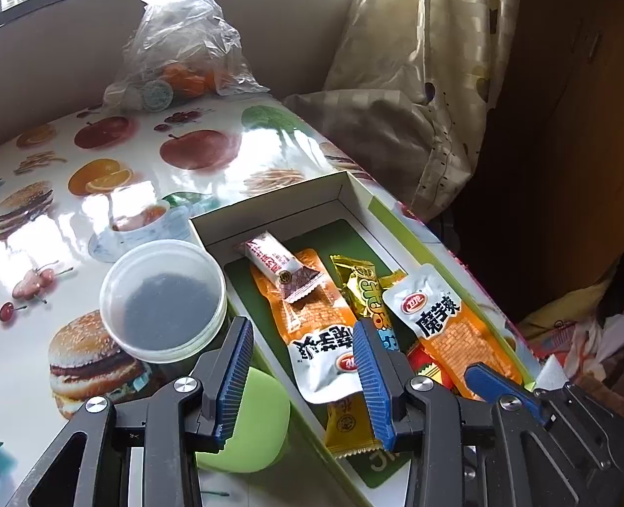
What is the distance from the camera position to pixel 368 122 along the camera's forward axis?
0.55 m

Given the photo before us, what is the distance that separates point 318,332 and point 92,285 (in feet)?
0.58

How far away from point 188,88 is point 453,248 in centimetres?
73.2

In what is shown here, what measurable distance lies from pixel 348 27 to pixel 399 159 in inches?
12.47

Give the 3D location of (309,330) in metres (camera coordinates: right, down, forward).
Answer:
(-0.001, 0.047, 0.183)

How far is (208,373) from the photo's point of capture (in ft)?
0.27

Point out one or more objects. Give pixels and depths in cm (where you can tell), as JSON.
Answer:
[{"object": "shallow white cardboard box", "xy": [272, 208], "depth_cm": 24.5}, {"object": "clear plastic tub", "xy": [163, 300]}]

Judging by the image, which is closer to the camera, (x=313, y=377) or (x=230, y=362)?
(x=230, y=362)

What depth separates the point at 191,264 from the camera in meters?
0.15

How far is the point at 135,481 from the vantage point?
0.397 feet

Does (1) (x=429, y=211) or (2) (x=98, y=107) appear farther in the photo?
(1) (x=429, y=211)

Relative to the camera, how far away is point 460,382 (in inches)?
6.69

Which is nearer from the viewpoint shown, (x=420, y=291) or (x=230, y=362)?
(x=230, y=362)

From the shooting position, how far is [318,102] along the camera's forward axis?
0.58m

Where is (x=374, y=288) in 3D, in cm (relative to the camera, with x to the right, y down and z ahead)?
(4.3, 2.4, 20.7)

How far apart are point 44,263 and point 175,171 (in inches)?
6.42

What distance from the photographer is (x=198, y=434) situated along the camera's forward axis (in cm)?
6.4

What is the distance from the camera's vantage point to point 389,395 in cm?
7.5
